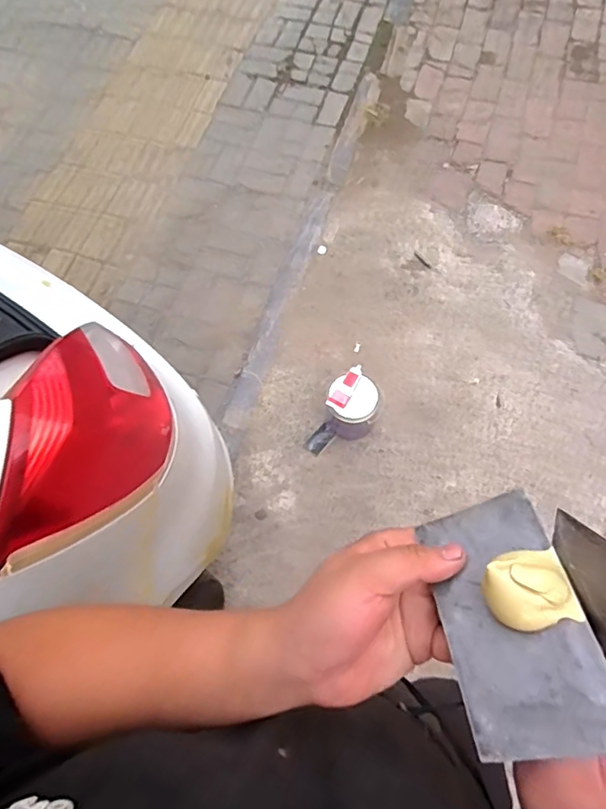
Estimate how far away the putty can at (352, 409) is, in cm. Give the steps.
Edges: (351, 369), (351, 440)
Real size ≈ 21.3 cm
Apparent size = 440 − 369 = 71 px
Focal length ≈ 530 px
Distance = focal length × real size ÷ apparent size = 530 × 21.3 ÷ 71 = 159.0 cm
